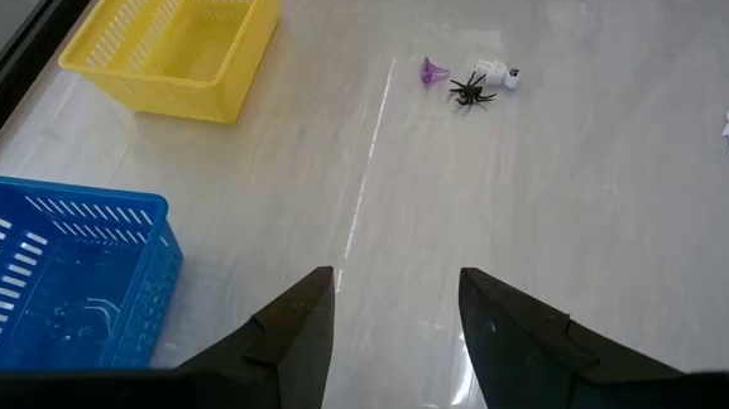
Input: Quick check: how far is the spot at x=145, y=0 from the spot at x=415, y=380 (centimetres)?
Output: It comes to 34.6cm.
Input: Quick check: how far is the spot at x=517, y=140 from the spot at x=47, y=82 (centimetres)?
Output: It comes to 37.8cm.
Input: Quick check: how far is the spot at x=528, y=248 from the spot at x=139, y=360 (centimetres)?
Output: It comes to 23.7cm.
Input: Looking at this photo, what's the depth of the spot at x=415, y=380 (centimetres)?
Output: 22.6cm.
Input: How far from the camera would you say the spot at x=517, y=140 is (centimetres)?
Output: It's roughly 29.4cm from the lens.
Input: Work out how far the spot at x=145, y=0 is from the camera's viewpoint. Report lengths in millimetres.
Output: Maybe 326mm.
